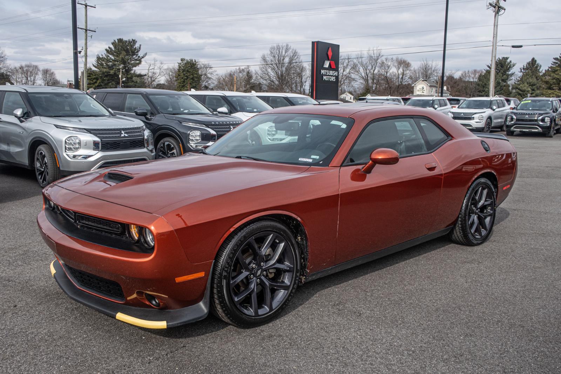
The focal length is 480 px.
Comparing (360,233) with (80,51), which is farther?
(80,51)

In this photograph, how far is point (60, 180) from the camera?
3.77 m

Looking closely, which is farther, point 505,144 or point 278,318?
point 505,144

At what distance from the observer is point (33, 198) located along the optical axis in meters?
7.19

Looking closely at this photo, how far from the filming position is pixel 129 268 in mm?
2775

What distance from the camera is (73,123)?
7887 millimetres

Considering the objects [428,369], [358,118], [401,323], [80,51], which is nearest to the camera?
[428,369]

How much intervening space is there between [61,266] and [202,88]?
7606cm

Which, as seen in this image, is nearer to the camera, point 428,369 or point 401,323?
point 428,369

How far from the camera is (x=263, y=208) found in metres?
3.14

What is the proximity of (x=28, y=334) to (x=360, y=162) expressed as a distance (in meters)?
2.65

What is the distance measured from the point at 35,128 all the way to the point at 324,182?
248 inches

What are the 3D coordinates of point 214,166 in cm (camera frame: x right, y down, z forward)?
(-52, -16, 378)

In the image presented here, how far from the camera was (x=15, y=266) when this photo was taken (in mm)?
4289

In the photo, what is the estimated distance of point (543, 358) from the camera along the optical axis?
287cm

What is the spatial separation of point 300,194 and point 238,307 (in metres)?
0.88

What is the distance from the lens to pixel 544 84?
7669cm

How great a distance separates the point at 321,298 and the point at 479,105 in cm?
2220

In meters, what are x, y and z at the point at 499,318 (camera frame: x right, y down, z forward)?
(1.55, 0.93, 3.42)

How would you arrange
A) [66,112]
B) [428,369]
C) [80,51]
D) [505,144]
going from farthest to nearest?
[80,51]
[66,112]
[505,144]
[428,369]

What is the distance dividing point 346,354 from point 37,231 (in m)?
4.07

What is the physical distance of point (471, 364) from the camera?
9.18 feet

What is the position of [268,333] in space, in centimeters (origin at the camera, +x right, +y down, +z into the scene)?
(-8, 96, 317)
